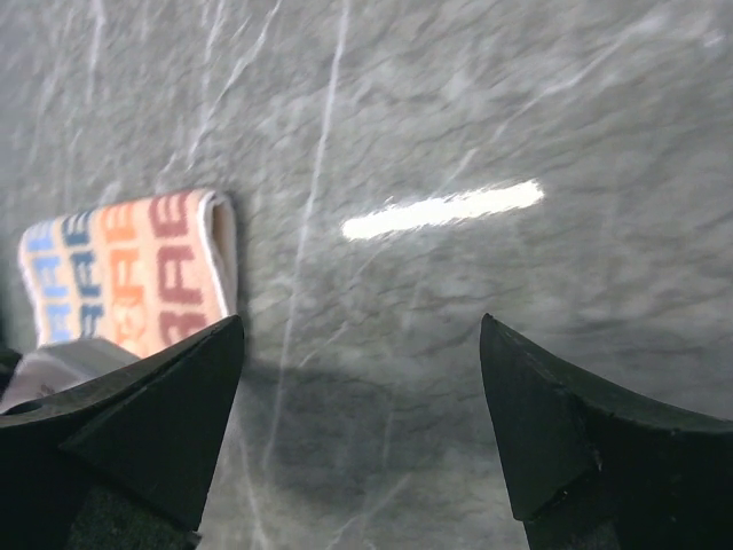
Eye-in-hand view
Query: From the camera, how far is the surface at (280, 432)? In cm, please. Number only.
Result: 26.7
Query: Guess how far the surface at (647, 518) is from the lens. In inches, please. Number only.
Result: 2.4
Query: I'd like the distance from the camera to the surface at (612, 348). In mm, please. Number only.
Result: 165
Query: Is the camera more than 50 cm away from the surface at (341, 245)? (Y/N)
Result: N
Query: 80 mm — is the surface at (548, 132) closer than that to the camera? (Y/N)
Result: N
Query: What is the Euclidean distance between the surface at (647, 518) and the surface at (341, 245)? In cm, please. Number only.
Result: 18.5
